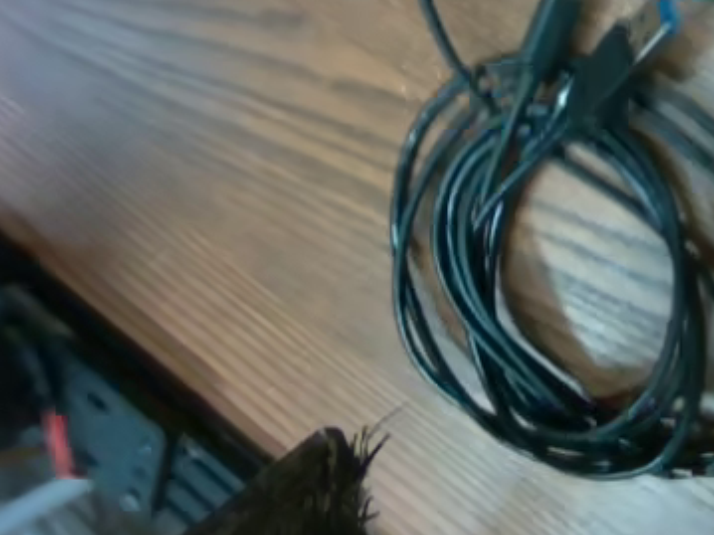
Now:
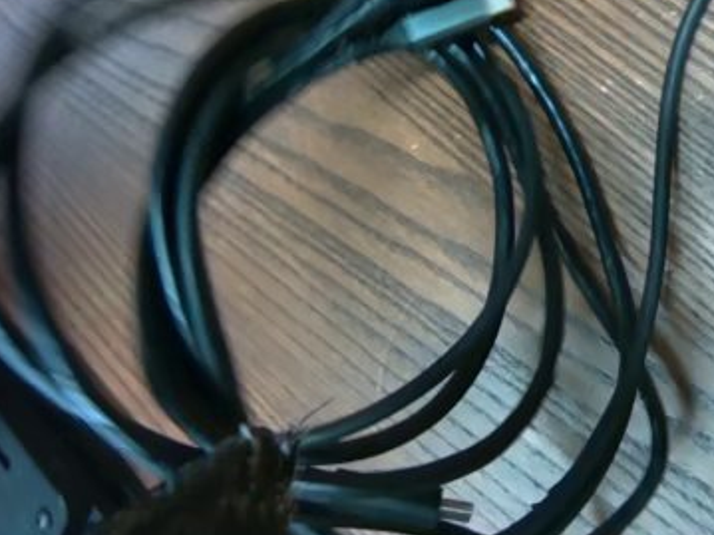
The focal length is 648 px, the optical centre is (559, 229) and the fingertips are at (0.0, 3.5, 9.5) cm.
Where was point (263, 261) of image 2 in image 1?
[290, 206]
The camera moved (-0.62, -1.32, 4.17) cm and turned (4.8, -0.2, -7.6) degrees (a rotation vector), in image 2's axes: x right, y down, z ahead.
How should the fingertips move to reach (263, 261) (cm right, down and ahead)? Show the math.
Same point in image 1: (290, 206)
Lens distortion: small
Without the rotation = (290, 206) rotated by (-4.8, 0.2, 7.6) degrees = (295, 225)
Parallax in y = 225 - 261 = -36 px
Pixels from centre = 225 - 229 = -4 px
Depth = (focal length * move down - pixels from centre * move ahead) / parallax = (648 * (-1.32) - (-4) * 4.17) / (-36) = (-855.36 - (-16.68)) / (-36) = -838.68 / (-36) = 23.3 cm
Right of the camera = (x - centre x) * depth / focal length = (263 - 559) * 23.3 / 648 = -10.6 cm
Down from the camera = (y - centre y) * depth / focal length = (261 - 229) * 23.3 / 648 = 1.2 cm
Offset = (right, down, depth) - fingertips = (-10.6, 1.2, 23.3) - (0.0, 3.5, 9.5) = (-10.6, -2.3, 13.8) cm
Between the fingers? no
